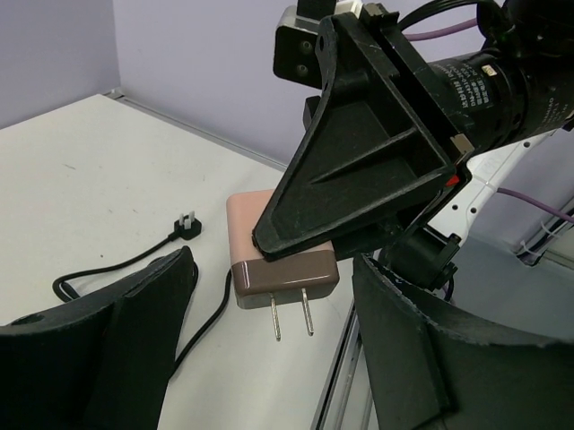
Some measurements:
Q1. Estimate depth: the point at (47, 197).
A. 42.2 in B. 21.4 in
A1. B.

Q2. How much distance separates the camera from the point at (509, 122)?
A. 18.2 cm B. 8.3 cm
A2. A.

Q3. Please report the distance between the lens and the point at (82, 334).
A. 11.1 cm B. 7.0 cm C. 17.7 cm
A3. B.

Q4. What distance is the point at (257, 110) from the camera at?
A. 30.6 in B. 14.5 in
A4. A.

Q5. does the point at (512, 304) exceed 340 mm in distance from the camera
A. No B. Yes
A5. B.

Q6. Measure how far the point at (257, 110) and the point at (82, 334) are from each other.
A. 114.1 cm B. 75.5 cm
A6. B.

